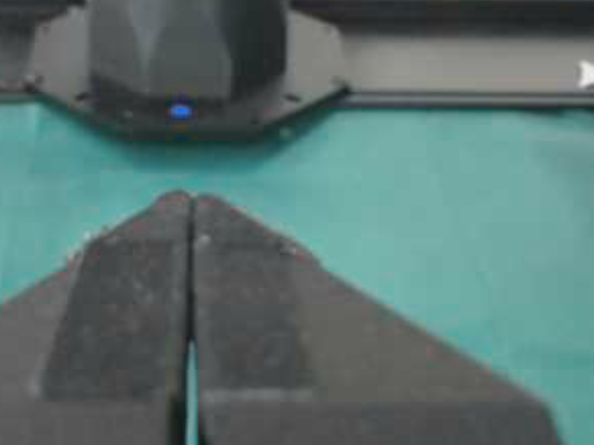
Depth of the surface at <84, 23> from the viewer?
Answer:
Its depth is about 870 millimeters.
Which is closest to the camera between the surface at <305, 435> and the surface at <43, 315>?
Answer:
The surface at <305, 435> sits closer.
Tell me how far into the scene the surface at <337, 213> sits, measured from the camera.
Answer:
The surface at <337, 213> sits about 720 millimeters away.
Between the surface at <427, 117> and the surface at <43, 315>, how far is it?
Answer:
My estimate is 722 millimeters.
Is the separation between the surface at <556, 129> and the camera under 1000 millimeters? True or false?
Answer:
True.
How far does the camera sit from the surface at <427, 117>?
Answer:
It's 823 millimeters away.
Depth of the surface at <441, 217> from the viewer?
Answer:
Its depth is about 722 millimeters.
